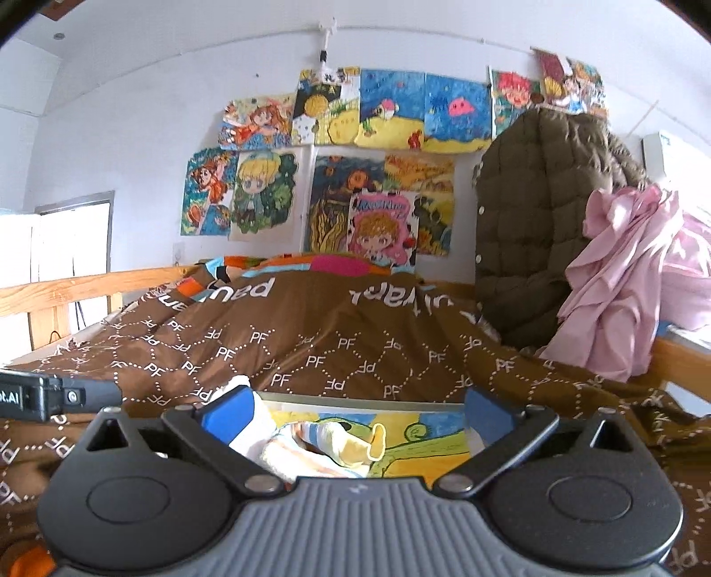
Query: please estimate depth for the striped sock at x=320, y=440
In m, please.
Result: 0.332 m.
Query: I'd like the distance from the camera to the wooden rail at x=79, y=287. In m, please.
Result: 0.533 m.
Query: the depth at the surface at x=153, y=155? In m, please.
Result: 1.176 m.
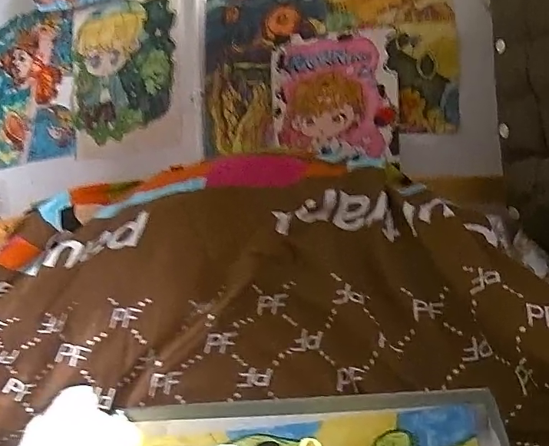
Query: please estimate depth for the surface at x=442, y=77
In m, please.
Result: 1.098 m.
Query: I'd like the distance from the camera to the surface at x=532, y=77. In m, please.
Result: 0.759 m.
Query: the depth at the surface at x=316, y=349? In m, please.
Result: 0.558 m.
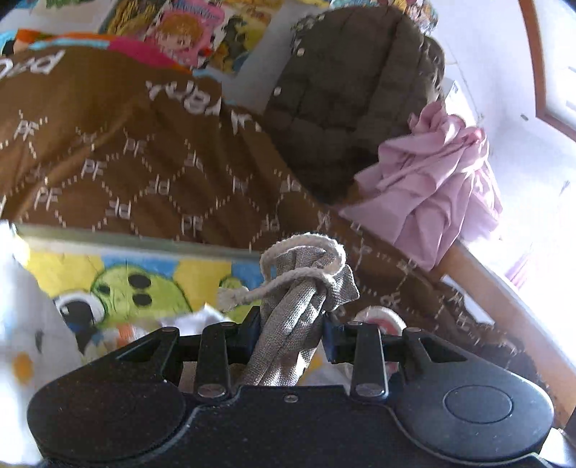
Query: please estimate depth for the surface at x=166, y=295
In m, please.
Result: 0.249 m.
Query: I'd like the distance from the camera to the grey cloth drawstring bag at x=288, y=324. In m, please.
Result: 0.111 m.
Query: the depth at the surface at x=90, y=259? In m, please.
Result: 0.218 m.
